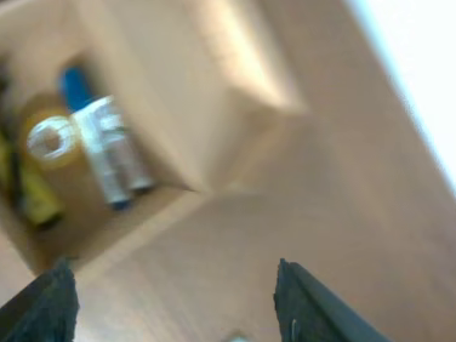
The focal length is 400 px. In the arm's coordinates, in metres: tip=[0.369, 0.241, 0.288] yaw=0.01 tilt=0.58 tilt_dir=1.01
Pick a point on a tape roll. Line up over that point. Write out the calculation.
Tape roll: at (49, 143)
Going straight down, the gripper lands at: (75, 186)
Offset right in the picture ≈ -0.026 m
Offset up in the picture ≈ 0.041 m
Picture right, in the arm's axes = (cos(yaw), sin(yaw)) = (cos(0.01), sin(0.01)) = (1.000, 0.010)
Picture up, in the arm's axes = (-sin(yaw), cos(yaw)) = (-0.010, 1.000)
Move = offset right × picture right + offset up × picture up = -0.026 × (1.000, 0.010) + 0.041 × (-0.010, 1.000) = (-0.026, 0.041) m
Target = tip + move = (0.369, 0.241) + (-0.026, 0.041) = (0.343, 0.282) m
Distance to move = √((-0.026)² + 0.041²) = 0.049 m
Lined up to begin with (within 0.02 m)? 0.049 ≥ 0.02, so no
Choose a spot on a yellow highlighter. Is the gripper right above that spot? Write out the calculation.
Yellow highlighter: at (43, 206)
Going straight down, the gripper lands at: (75, 186)
Offset right in the picture ≈ -0.029 m
Offset up in the picture ≈ -0.017 m
Picture right, in the arm's axes = (cos(yaw), sin(yaw)) = (cos(0.01), sin(0.01)) = (1.000, 0.010)
Picture up, in the arm's axes = (-sin(yaw), cos(yaw)) = (-0.010, 1.000)
Move = offset right × picture right + offset up × picture up = -0.029 × (1.000, 0.010) + (-0.017) × (-0.010, 1.000) = (-0.029, -0.017) m
Target = tip + move = (0.369, 0.241) + (-0.029, -0.017) = (0.340, 0.224) m
Distance to move = √((-0.029)² + (-0.017)²) = 0.034 m
Lined up (within 0.02 m)? 0.034 ≥ 0.02, so no
